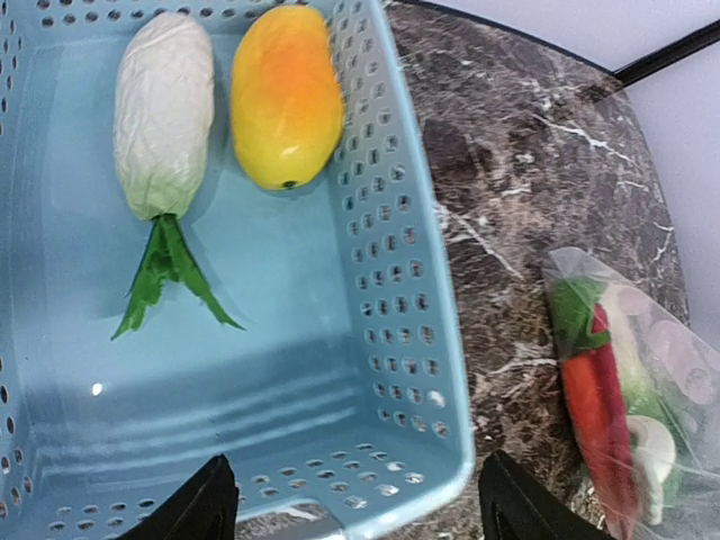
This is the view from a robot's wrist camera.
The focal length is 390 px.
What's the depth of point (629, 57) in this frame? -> Approximately 52.3 centimetres
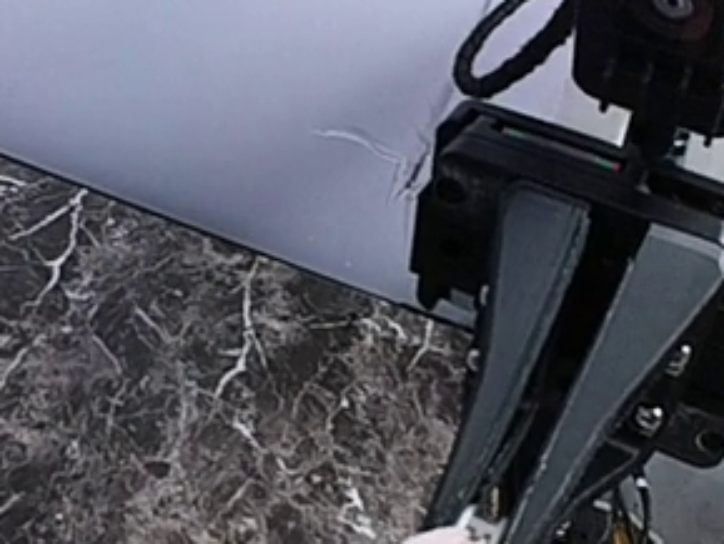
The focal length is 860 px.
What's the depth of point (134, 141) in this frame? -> Approximately 82.0 centimetres
